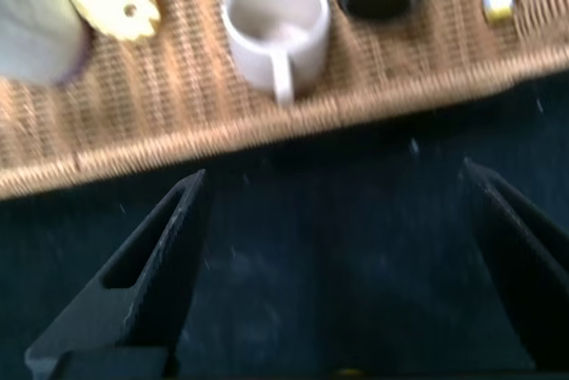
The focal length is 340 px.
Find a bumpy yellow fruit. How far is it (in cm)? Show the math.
Pixel: (126, 19)
Edge pixels: (86, 20), (159, 20)
Span in the image = 159 - 86 = 73 px
True span ≈ 4.4 cm
Distance = focal length × true span / span in the image = 340 × 4.4 / 73 = 20.5 cm
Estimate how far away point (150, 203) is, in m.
0.237
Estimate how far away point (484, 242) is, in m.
0.102
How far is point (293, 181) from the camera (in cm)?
23.4
